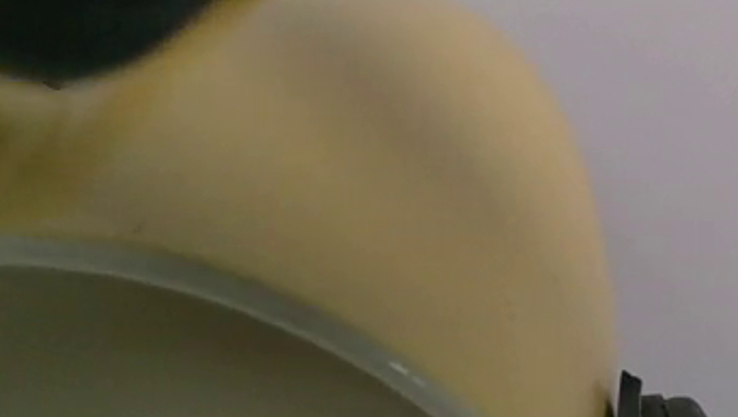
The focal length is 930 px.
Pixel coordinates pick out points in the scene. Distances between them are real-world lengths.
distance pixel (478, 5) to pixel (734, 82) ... 14.7 centimeters.
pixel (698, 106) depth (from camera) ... 48.0 centimeters.
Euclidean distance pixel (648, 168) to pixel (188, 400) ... 40.8 centimeters.
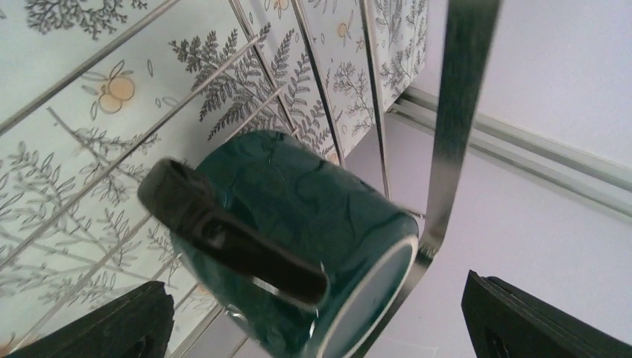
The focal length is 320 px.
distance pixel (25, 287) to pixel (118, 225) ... 4.2 centimeters.
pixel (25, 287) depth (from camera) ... 13.9 centimeters.
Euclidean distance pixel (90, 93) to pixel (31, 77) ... 1.8 centimeters.
